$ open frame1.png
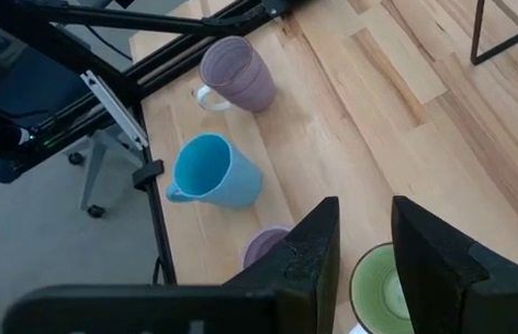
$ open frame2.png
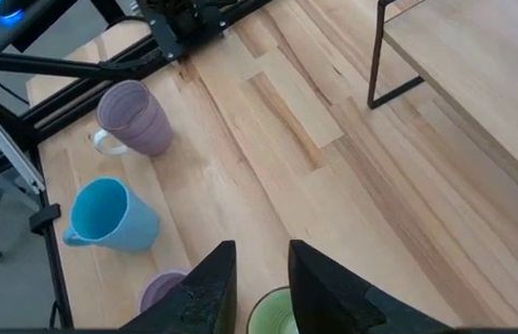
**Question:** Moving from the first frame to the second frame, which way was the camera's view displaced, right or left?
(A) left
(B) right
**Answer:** (B) right

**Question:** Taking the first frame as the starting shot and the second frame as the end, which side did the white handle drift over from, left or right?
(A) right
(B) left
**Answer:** (A) right

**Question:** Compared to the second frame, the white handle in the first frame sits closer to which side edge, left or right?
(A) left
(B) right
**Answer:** (B) right

